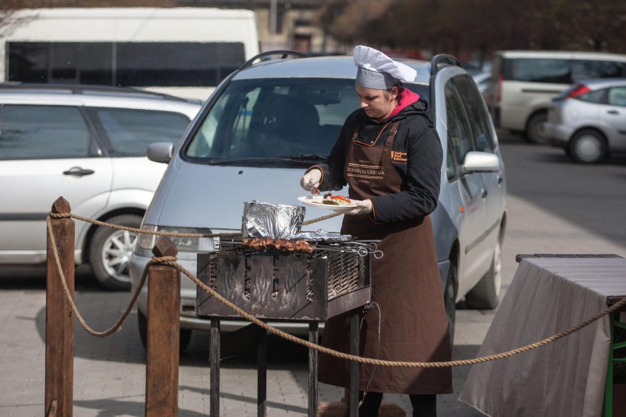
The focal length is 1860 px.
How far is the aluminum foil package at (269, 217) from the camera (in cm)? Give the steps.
Opposite edges: (241, 218), (303, 221)
True size ≈ 25.6 cm
Size in the image = √((303 - 241)² + (221 - 218)²) = 62 px
Distance = focal length · true size / size in the image = 1860 · 25.6 / 62 = 768.0 cm
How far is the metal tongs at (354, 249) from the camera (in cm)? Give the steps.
Opposite edges: (315, 246), (383, 254)
True size ≈ 28.2 cm
Size in the image = √((383 - 315)² + (254 - 246)²) = 68 px
Distance = focal length · true size / size in the image = 1860 · 28.2 / 68 = 771.4 cm
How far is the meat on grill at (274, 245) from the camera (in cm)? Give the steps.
Opposite edges: (241, 243), (315, 247)
True size ≈ 28.8 cm
Size in the image = √((315 - 241)² + (247 - 243)²) = 74 px
Distance = focal length · true size / size in the image = 1860 · 28.8 / 74 = 723.9 cm
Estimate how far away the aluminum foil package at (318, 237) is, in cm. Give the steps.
Opposite edges: (295, 234), (352, 238)
True size ≈ 23.7 cm
Size in the image = √((352 - 295)² + (238 - 234)²) = 57 px
Distance = focal length · true size / size in the image = 1860 · 23.7 / 57 = 773.4 cm
